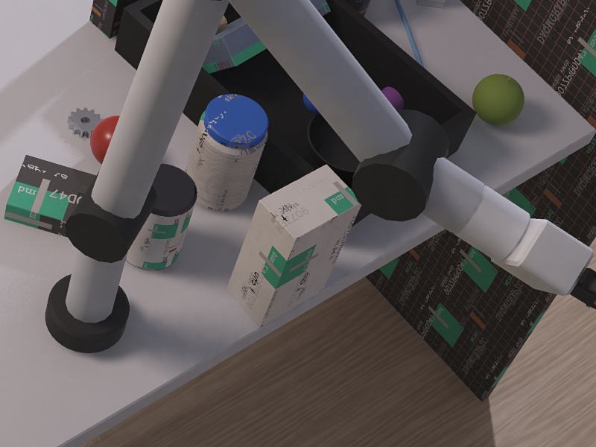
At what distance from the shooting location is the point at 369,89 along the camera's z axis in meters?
1.239

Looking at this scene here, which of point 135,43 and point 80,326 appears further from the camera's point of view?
point 135,43

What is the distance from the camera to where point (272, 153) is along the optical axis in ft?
5.769

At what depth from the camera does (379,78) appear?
193.8cm

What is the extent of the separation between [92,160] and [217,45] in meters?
0.213

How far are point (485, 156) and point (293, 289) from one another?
404mm

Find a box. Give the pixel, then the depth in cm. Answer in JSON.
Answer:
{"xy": [292, 244], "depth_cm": 155.3}

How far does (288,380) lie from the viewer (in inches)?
108.18

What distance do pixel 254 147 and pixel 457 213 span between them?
0.458 meters

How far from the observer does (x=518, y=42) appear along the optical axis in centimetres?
236.7

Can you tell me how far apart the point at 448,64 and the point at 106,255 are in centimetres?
72.6

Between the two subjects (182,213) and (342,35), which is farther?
(342,35)

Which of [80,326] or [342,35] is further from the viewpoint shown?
[342,35]

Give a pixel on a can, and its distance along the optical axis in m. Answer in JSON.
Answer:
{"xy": [165, 220], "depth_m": 1.609}

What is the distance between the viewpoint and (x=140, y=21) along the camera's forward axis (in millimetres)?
1816

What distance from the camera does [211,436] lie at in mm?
2633

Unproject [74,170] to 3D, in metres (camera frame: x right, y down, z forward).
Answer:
(-0.258, -0.061, 1.709)

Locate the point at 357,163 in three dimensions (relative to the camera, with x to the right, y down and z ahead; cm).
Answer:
(7.4, -7.5, 185.6)

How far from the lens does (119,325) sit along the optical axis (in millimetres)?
1589
